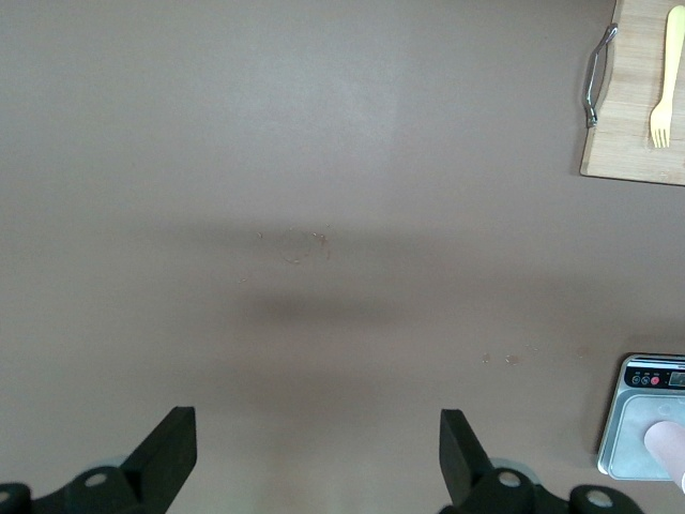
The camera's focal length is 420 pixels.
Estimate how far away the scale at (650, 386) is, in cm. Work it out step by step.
Physical span ≈ 19.5 cm
Edges: (631, 479), (663, 356)
Span in pixels = √((663 - 631)² + (479 - 356)²) = 127 px
Depth = focal length × physical span / span in pixels = 420 × 19.5 / 127 = 64.5 cm
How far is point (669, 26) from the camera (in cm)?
49.0
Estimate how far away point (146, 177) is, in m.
0.513
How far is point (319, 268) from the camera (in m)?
0.554
